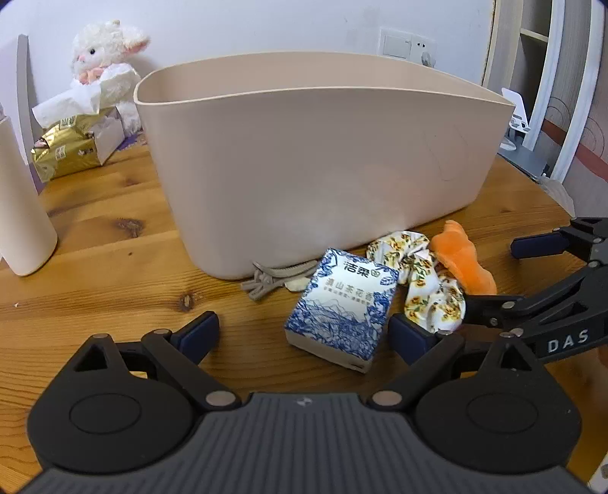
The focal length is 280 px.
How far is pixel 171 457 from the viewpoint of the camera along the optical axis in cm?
3.8

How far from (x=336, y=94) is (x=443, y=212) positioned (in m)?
0.16

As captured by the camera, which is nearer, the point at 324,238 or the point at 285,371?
the point at 285,371

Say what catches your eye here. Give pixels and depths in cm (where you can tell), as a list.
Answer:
- blue-and-white tissue pack (338, 307): 14.0 cm
- white bottle (18, 212)
- taupe hair clip (274, 279): 16.7 cm
- floral scrunchie (429, 289): 15.0 cm
- large beige bin (304, 170): 12.7 cm
- gold tissue packet (72, 148): 27.6 cm

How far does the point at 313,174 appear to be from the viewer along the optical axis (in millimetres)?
131

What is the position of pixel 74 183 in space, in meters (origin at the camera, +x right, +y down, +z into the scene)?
(-0.307, -0.085, 0.280)

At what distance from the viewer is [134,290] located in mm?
169

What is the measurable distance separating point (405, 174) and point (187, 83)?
221 millimetres

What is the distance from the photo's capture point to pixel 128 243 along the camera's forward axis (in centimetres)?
20.3

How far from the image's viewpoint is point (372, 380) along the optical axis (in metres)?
0.13

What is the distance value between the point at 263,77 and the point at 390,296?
25.4 centimetres

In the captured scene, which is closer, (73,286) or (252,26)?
(73,286)

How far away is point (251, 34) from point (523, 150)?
27.93 inches

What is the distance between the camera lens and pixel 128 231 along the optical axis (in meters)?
0.21

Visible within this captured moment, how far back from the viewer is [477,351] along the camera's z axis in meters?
0.08

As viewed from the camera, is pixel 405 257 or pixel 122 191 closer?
pixel 405 257

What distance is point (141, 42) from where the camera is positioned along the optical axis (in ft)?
1.04

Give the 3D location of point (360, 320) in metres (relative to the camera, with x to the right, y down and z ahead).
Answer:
(0.028, 0.036, 0.137)
